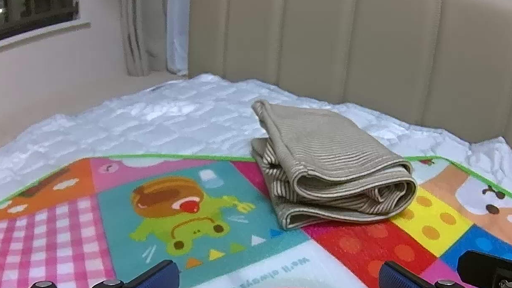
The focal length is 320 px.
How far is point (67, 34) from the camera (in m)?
1.075
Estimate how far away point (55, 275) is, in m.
0.219
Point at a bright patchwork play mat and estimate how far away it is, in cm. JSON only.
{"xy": [68, 229], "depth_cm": 27.8}
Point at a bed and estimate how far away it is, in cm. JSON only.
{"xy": [151, 120], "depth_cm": 55.3}
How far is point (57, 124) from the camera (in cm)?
53.1
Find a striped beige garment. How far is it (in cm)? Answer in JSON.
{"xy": [332, 166], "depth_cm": 30.7}
